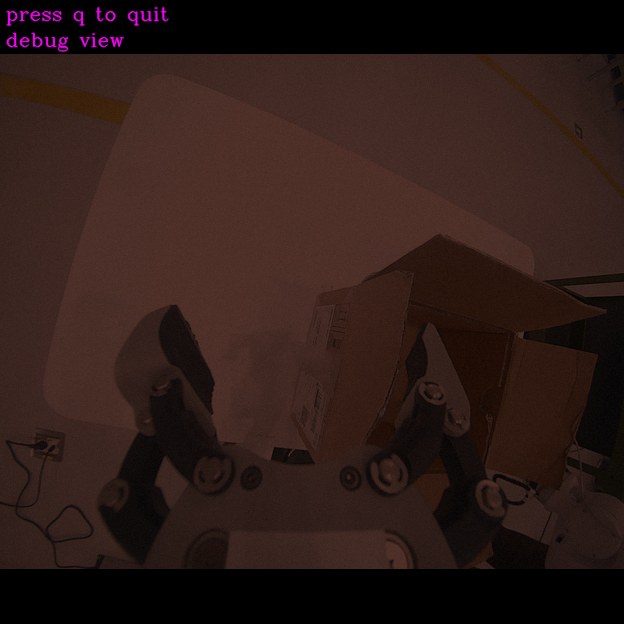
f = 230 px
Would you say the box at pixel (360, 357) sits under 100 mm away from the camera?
No.
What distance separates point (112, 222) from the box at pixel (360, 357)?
I'd say 419 mm.
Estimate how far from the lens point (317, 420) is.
Roughly 312 mm from the viewpoint.
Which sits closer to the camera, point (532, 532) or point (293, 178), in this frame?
Point (293, 178).
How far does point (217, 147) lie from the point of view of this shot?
It's 390 mm away.
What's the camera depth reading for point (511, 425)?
Roughly 362 mm from the viewpoint.
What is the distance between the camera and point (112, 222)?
348 mm from the camera.
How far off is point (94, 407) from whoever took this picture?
It's roughly 346 mm from the lens.
